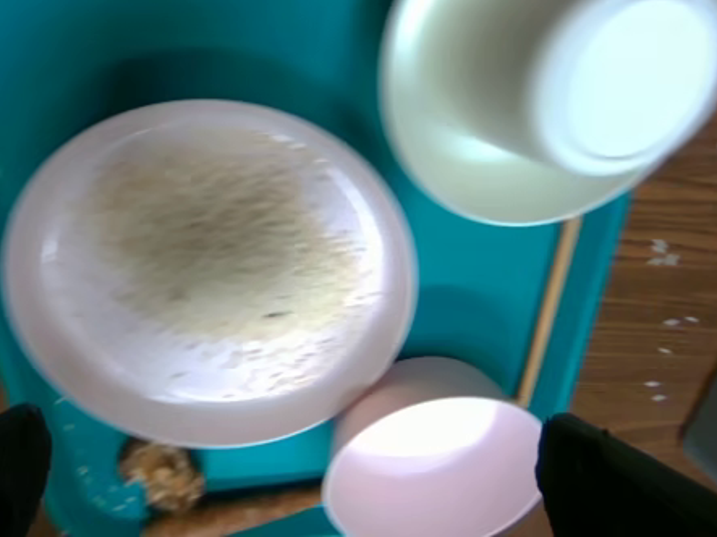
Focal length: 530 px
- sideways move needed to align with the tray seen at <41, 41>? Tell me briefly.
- My estimate is 4.0 inches left.
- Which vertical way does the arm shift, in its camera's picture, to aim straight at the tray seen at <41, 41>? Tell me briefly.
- I'd say up.
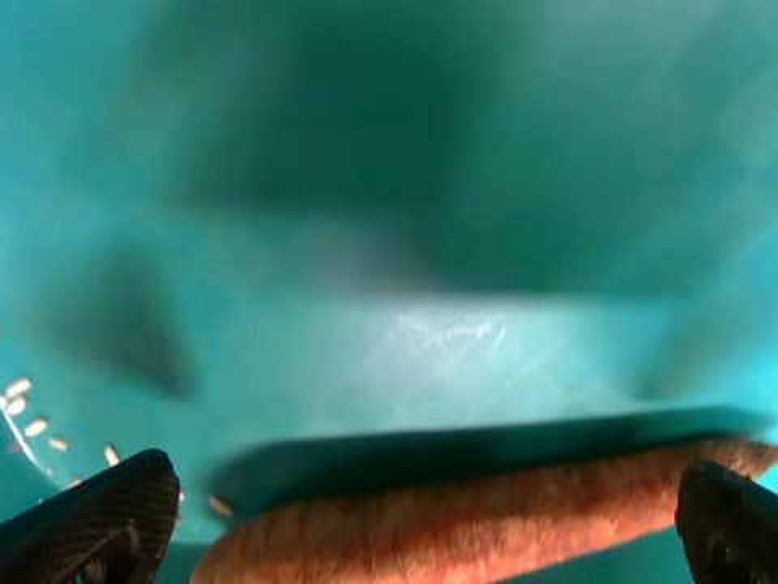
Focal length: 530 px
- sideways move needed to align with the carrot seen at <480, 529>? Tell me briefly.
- My estimate is 0.4 inches right.
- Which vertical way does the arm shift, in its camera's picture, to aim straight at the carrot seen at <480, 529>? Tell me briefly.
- I'd say down.
